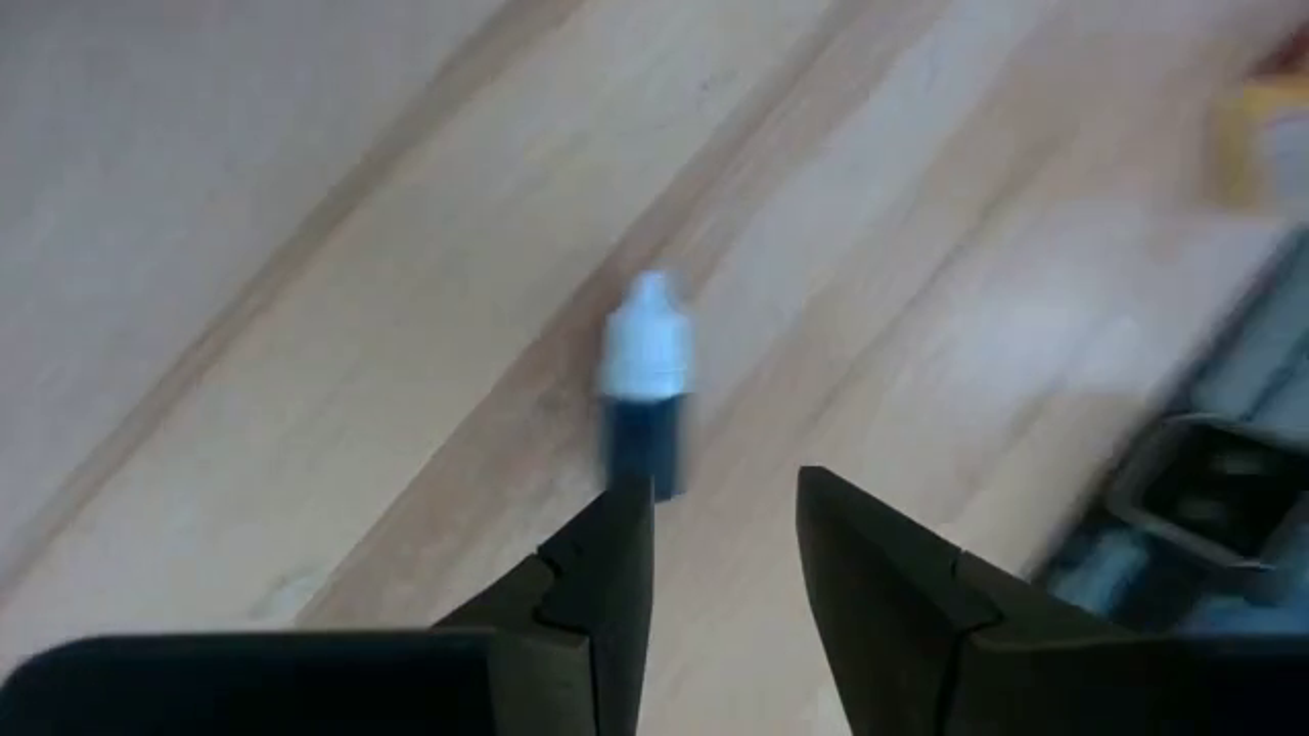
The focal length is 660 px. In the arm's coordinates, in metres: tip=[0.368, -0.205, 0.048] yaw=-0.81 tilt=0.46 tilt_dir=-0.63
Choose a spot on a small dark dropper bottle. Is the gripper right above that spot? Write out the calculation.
Small dark dropper bottle: pixel (647, 328)
Going straight down, the gripper lands at: (638, 428)
Error right in the image ≈ 0.004 m
Error up in the image ≈ 0.021 m
Image right, in the arm's axes = (cos(yaw), sin(yaw)) = (cos(-0.81), sin(-0.81)) = (0.689, -0.724)
Image up, in the arm's axes = (-sin(yaw), cos(yaw)) = (0.724, 0.689)
Move = error right × image right + error up × image up = 0.004 × (0.689, -0.724) + 0.021 × (0.724, 0.689) = (0.018, 0.012) m
New position = tip + move = (0.368, -0.205) + (0.018, 0.012) = (0.386, -0.193) m
Distance to move = √(0.018² + 0.012²) = 0.022 m
Lined up (within 0.02 m)? 0.022 ≥ 0.02, so no
